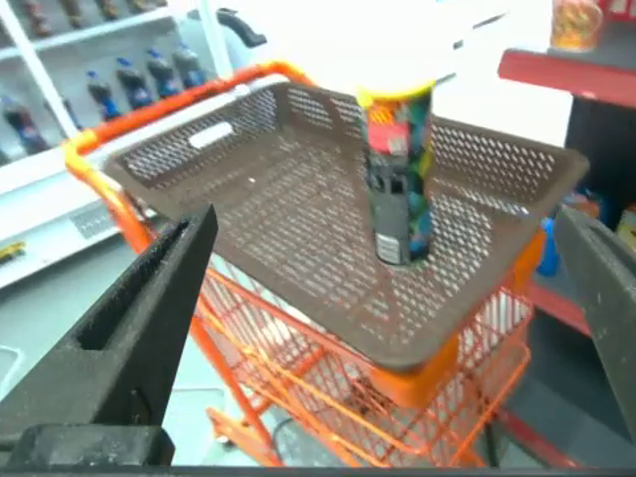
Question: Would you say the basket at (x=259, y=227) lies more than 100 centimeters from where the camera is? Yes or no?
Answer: no

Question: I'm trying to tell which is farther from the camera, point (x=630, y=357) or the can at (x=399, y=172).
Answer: the can at (x=399, y=172)

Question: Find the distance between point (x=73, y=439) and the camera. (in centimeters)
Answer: 6.6 centimeters

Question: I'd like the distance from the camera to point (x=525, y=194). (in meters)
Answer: 0.490 meters

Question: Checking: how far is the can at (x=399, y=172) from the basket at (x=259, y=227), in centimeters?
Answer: 21.9 centimeters

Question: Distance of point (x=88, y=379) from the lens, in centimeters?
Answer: 7.5 centimeters

